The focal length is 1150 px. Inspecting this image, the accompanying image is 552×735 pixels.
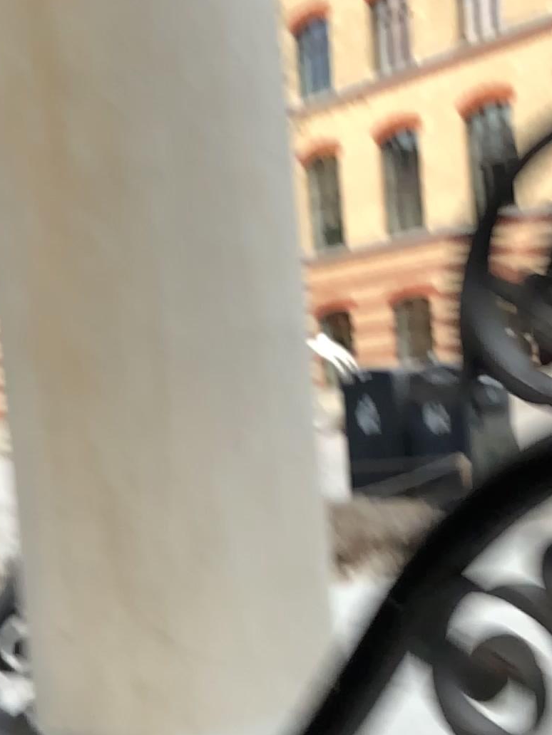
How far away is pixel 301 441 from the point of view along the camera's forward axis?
4.34ft

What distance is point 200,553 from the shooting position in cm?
127

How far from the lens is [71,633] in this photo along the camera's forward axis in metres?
1.31

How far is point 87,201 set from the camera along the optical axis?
129 cm

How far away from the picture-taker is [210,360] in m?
1.28

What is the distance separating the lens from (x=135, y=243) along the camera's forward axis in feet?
4.19

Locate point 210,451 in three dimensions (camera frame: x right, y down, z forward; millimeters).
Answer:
(-73, 94, 1277)

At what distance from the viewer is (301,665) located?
1325 mm

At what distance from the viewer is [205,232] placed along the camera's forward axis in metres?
1.29

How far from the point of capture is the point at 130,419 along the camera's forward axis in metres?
1.27

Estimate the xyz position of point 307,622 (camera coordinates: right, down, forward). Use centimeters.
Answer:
(4, 30, 132)
